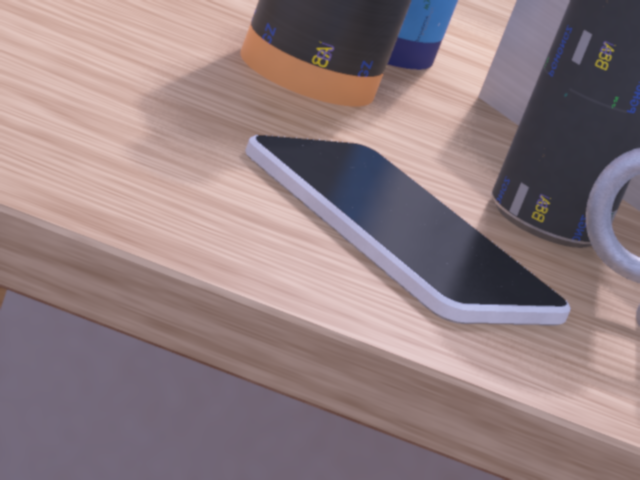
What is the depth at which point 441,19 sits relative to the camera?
116.3 centimetres

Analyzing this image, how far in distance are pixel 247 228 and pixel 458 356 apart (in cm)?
10.0

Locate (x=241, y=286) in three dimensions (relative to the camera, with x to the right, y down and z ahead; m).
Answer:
(-0.028, 0.016, 0.834)

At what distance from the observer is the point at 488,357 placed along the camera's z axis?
85.4 cm

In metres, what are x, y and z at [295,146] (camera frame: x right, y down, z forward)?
(-0.010, -0.039, 0.969)

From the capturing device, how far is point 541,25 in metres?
1.132

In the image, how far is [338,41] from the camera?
1.056 meters

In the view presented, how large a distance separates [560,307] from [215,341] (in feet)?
0.490

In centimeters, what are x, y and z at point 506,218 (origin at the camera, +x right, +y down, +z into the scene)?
(8.0, -0.9, 100.5)

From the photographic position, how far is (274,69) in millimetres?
1065

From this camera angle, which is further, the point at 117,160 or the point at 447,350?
the point at 117,160

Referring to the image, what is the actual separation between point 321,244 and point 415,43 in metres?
0.281

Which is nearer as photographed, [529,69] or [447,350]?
[447,350]

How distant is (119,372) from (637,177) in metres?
0.806

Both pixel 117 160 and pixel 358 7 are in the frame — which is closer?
pixel 117 160

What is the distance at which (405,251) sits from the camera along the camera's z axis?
2.955 ft

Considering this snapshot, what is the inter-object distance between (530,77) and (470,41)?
0.407 ft

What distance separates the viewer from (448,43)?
1.236 m

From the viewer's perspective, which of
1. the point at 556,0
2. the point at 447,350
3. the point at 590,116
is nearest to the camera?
the point at 447,350

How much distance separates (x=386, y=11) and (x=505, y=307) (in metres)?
0.219

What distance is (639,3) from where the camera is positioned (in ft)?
3.138

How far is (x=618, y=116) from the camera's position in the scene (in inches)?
38.34

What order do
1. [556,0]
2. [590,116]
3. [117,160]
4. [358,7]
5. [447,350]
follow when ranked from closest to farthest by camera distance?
[447,350]
[117,160]
[590,116]
[358,7]
[556,0]
